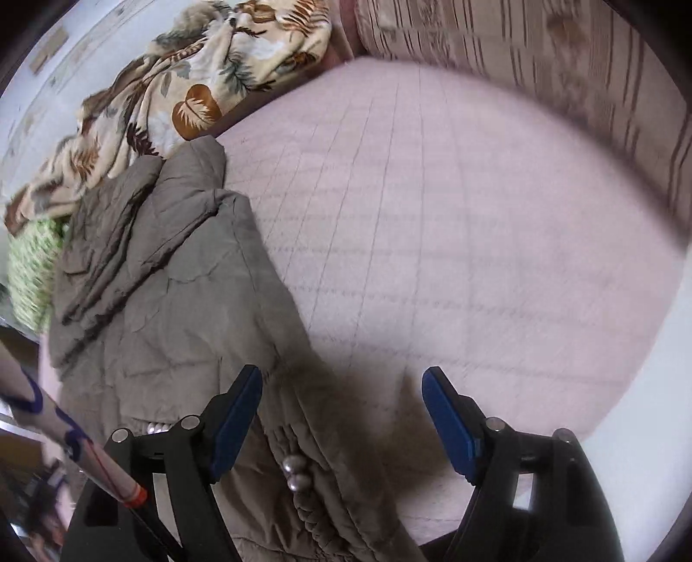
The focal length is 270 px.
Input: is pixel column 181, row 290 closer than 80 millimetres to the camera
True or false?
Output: False
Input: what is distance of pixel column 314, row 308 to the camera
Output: 195 millimetres
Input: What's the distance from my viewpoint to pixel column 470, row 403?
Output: 81 millimetres
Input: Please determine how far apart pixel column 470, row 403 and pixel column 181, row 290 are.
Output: 226 millimetres
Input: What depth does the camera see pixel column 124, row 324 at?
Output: 224 millimetres
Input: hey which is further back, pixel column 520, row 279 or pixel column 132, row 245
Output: Pixel column 132, row 245
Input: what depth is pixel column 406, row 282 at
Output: 178 millimetres
